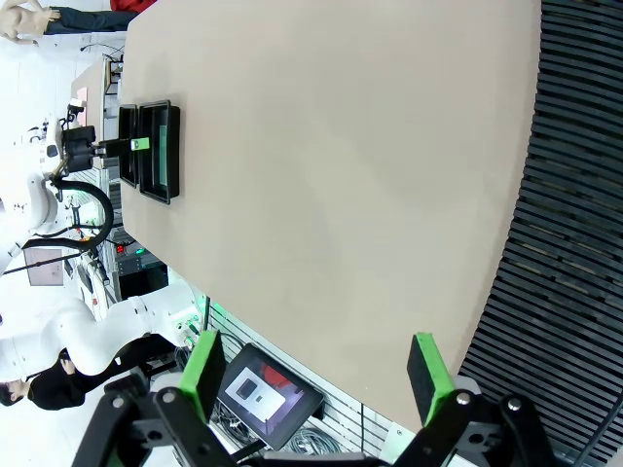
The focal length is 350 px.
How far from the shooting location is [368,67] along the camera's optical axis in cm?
30.4

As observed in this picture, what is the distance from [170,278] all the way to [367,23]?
0.935 meters

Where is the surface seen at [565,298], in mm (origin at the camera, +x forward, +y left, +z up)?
(203, -185, -40)

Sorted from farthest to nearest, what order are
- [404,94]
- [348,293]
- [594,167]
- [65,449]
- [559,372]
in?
[65,449], [348,293], [404,94], [559,372], [594,167]

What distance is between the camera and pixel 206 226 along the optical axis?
562 mm

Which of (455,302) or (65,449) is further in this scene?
(65,449)

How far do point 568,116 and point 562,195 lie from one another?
0.055 m

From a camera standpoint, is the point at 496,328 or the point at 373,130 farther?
the point at 373,130

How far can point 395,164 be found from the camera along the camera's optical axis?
310 millimetres

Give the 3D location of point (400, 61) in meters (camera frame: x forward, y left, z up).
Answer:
(0.280, -0.082, 0.165)

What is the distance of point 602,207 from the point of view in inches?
6.86

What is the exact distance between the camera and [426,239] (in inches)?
11.90

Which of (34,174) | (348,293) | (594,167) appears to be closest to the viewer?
(594,167)

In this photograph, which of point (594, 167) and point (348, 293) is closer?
point (594, 167)

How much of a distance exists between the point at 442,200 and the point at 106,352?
2.785 feet

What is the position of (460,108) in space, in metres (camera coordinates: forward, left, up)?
(0.254, -0.125, 0.111)

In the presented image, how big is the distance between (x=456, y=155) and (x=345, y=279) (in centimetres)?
18.0

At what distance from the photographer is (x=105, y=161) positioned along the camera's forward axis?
1557mm

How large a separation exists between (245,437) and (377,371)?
0.722 metres

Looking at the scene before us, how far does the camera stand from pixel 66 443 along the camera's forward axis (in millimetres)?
1981

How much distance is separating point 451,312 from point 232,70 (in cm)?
41.9

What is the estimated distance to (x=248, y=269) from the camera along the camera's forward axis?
50.0 cm

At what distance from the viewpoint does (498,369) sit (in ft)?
0.809
